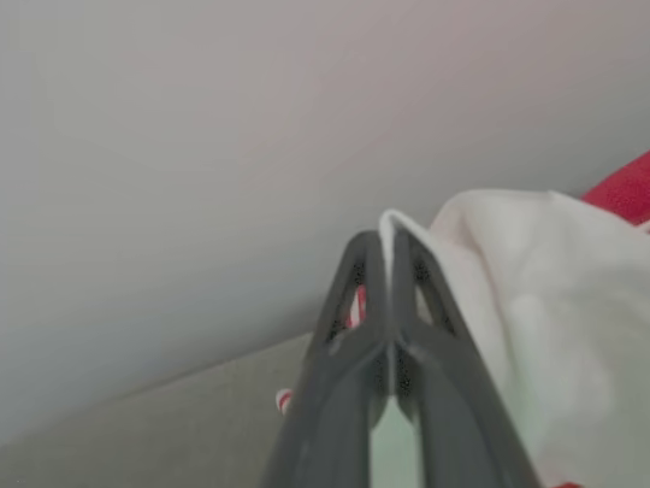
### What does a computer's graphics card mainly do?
It processes and renders images for display on a screen.

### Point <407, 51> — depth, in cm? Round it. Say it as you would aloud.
Thirty-two centimetres.

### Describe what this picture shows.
A dark gripper pinches a piece of white cloth above a grey surface, with some red and white items nearby and a plain pale area behind.

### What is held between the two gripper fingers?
white fabric

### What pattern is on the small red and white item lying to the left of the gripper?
Striped

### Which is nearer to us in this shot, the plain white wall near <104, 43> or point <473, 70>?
The plain white wall near <104, 43>.

